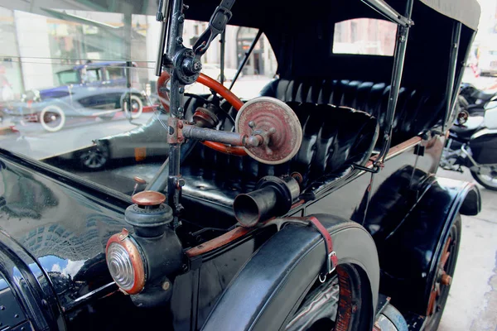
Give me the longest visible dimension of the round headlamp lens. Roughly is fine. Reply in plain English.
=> The object referred to as the round headlamp lens is roughly 12 cm long.
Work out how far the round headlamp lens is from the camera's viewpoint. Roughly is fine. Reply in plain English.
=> The round headlamp lens appears at a camera distance of 130 cm.
